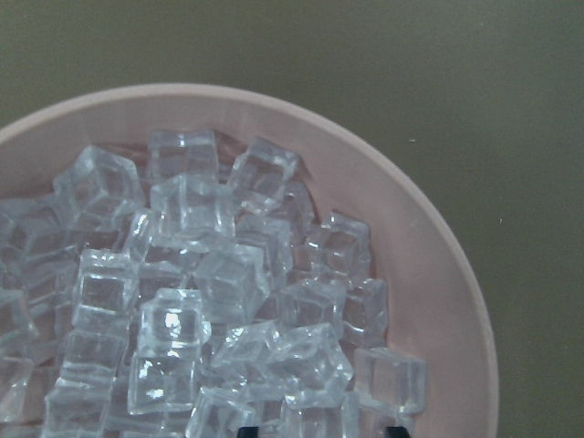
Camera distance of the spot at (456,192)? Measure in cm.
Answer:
24 cm.
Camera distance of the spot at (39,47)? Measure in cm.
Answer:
21 cm.
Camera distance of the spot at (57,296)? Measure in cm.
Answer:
16 cm.
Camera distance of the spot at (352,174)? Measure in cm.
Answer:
15 cm.
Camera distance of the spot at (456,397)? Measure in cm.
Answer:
15 cm.
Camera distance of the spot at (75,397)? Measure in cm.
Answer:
16 cm.
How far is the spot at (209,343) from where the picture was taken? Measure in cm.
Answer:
16 cm.
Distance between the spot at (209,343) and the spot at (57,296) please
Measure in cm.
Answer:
6 cm.
